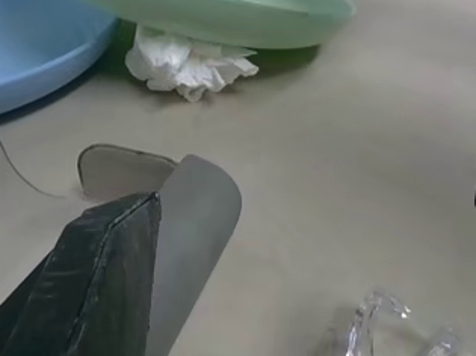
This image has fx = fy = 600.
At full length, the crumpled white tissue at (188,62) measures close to 5.2cm.
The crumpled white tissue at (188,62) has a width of 2.6cm.
